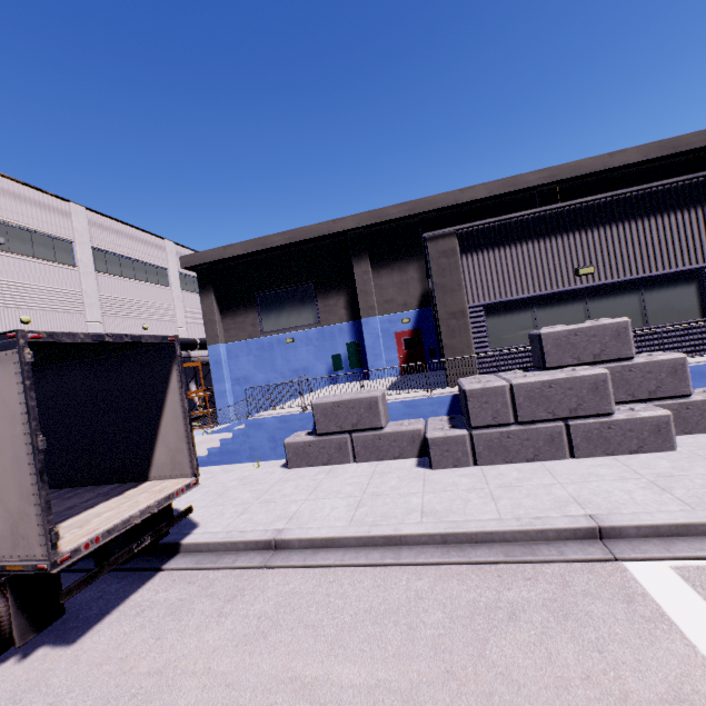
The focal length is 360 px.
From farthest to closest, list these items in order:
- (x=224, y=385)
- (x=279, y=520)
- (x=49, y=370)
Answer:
(x=224, y=385) > (x=49, y=370) > (x=279, y=520)

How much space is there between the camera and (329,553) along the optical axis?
5745mm

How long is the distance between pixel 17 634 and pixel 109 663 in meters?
1.27

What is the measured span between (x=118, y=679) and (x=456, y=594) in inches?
157

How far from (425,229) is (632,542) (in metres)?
17.2

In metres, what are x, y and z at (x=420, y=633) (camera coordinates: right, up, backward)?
(0.75, -3.12, -3.95)

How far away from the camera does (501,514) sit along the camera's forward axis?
18.9 ft

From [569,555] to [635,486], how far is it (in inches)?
89.3

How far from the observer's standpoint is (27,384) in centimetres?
416

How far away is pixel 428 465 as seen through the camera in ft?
28.3

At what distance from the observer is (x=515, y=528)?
525 centimetres

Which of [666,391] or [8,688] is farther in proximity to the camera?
[666,391]

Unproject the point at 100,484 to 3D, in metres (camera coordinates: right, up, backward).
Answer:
(-5.15, -2.68, -7.26)

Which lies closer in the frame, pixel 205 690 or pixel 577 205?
pixel 205 690

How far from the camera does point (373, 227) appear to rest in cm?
2007

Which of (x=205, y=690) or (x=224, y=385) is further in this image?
(x=224, y=385)

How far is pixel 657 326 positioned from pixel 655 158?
11602mm

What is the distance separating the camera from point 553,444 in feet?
25.3

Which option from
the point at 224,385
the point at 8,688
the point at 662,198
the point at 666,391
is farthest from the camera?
the point at 224,385

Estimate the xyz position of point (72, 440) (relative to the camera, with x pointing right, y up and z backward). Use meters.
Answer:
(-5.81, -1.82, -7.38)

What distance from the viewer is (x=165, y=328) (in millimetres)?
28380

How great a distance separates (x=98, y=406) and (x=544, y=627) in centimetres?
819

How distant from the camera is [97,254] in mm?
23562
